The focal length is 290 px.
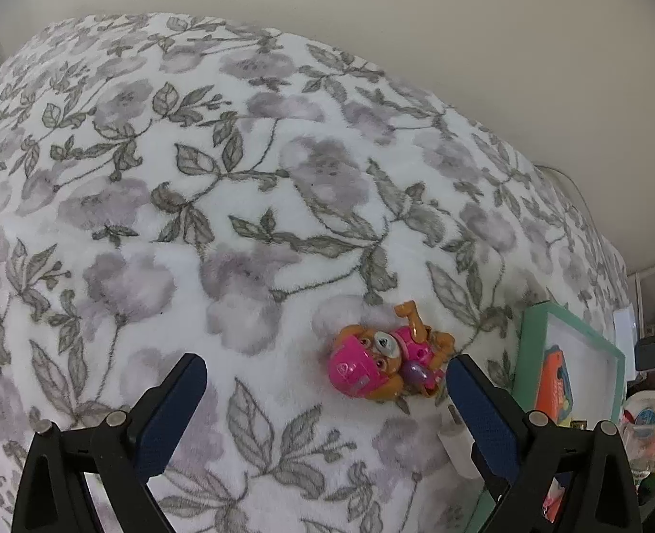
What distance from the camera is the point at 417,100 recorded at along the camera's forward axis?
0.916 ft

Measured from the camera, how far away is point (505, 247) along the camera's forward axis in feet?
0.784

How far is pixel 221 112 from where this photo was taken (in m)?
0.212

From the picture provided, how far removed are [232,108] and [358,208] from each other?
13.9cm

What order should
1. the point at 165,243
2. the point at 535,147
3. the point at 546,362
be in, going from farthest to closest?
the point at 535,147 → the point at 546,362 → the point at 165,243

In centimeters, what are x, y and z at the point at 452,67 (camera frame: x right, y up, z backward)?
(15.2, 24.2, -27.2)

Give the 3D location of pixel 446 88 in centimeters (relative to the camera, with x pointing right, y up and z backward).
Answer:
(15.0, 22.5, -29.9)

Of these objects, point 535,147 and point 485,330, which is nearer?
point 485,330

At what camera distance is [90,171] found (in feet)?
0.550

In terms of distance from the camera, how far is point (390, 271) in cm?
20.1

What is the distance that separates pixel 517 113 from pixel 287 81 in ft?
0.950

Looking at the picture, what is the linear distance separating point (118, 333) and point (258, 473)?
119 mm

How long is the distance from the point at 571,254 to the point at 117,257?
0.461 metres

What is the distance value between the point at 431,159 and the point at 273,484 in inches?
11.21

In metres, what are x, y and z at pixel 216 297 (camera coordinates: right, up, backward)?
(-0.067, -0.018, -0.167)

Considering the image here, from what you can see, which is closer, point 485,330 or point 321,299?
point 321,299

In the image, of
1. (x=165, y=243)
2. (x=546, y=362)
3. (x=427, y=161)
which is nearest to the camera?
(x=165, y=243)

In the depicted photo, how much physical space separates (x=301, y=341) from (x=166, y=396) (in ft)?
0.334

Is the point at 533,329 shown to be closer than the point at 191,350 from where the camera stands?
No

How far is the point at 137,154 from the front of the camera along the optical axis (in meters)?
0.182

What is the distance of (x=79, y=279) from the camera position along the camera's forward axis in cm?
14.3

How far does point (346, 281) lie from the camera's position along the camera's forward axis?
7.50 inches

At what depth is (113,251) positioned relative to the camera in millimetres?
155
